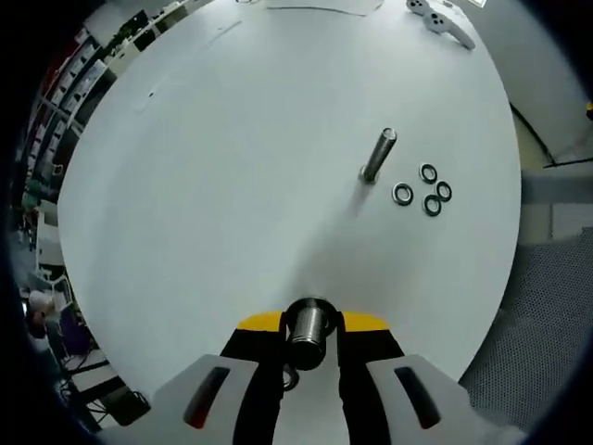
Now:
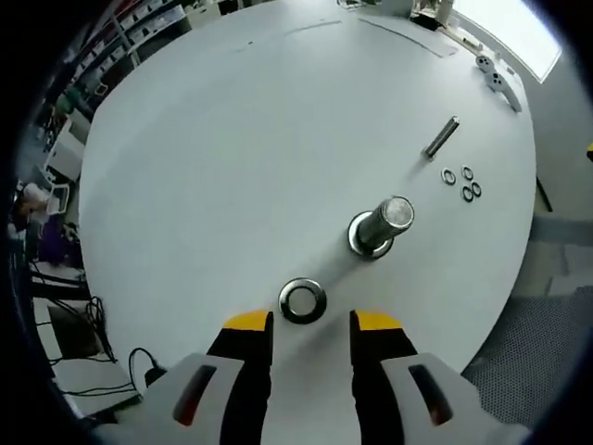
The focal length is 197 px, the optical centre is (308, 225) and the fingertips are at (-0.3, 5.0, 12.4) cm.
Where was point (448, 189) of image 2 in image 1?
[406, 209]
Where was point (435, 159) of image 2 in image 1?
[379, 180]
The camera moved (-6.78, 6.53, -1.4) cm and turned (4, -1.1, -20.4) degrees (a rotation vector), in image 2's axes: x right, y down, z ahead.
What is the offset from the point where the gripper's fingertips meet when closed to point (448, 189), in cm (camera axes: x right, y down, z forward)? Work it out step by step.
Same point in image 1: (406, 209)
Lens distortion: too large to triangulate
Estimated depth ≈ 16.0 cm
Right of the camera ≈ 14.2 cm
Down from the camera ≈ -3.7 cm
Offset = (right, down, depth) − fingertips = (14.2, -3.7, 16.0) − (-0.3, 5.0, 12.4) = (14.5, -8.7, 3.6) cm
Between the fingers? no
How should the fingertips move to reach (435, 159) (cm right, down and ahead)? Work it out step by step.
Same point in image 1: (379, 180)
Lens distortion: too large to triangulate
Estimated depth ≈ 16.9 cm
Right of the camera ≈ 13.6 cm
Down from the camera ≈ -7.0 cm
Offset = (right, down, depth) − fingertips = (13.6, -7.0, 16.9) − (-0.3, 5.0, 12.4) = (13.9, -12.0, 4.5) cm
Between the fingers? no
